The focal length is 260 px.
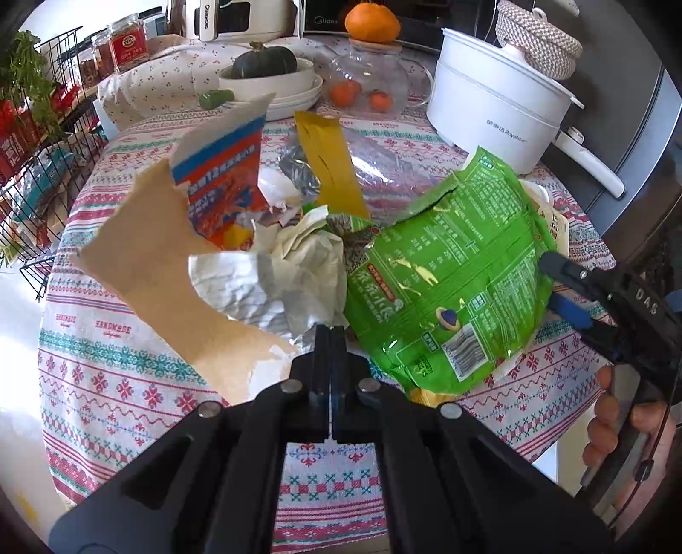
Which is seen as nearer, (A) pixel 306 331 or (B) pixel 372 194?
(A) pixel 306 331

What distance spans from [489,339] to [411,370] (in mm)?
53

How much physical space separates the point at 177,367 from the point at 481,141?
423 millimetres

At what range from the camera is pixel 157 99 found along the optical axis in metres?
0.371

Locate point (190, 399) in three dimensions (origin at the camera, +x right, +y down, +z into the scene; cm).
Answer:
(-9.2, 8.6, 14.1)

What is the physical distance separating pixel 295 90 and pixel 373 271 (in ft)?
0.977

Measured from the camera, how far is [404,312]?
0.150 metres

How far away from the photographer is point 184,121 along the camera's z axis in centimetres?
33.5

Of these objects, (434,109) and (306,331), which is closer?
(306,331)

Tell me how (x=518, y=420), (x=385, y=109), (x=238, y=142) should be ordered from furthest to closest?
(x=385, y=109) > (x=518, y=420) > (x=238, y=142)

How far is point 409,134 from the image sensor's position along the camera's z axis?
34.3 cm

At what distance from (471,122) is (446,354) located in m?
0.312

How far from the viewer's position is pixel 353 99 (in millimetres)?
362

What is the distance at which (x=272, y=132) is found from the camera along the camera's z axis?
31.6 cm

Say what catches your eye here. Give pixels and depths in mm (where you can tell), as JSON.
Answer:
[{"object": "crumpled white paper", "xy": [264, 273]}, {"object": "green snack bag", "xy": [447, 273], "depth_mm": 147}, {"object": "torn orange-blue carton", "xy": [222, 179]}, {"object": "white electric pot", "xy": [498, 98], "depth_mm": 226}, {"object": "desk", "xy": [128, 384], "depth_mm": 136}]

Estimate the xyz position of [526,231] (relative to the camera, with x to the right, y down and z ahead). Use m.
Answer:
(0.140, -0.027, 0.147)

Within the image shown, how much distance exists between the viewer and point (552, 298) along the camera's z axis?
183mm

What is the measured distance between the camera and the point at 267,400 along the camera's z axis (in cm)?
6.8
